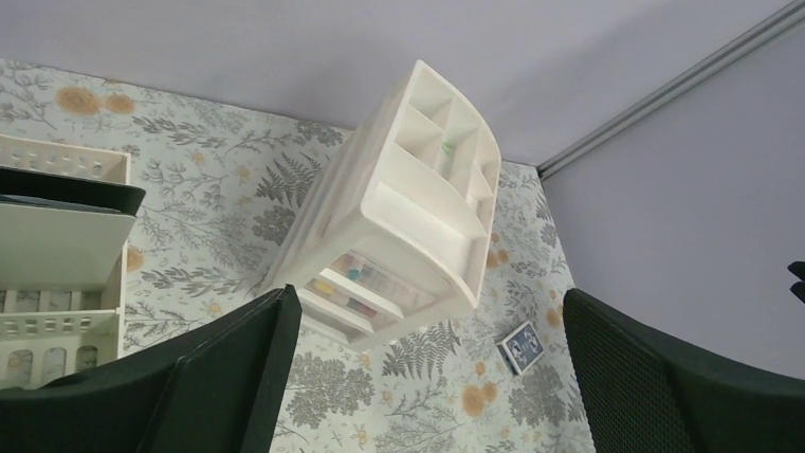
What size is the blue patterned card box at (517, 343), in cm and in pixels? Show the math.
Real span ≈ 6.6 cm
Edges: (510, 333), (532, 362)
Span in pixels = √((532 − 510)² + (362 − 333)²) = 36 px
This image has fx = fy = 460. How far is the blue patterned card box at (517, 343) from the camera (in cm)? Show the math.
Distance = focal length × real span / span in pixels = 460 × 6.6 / 36 = 84.3 cm
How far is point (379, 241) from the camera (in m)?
0.41
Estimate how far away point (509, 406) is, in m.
0.74
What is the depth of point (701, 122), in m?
0.87
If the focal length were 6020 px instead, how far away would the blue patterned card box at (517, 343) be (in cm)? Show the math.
Distance = focal length × real span / span in pixels = 6020 × 6.6 / 36 = 1103.7 cm
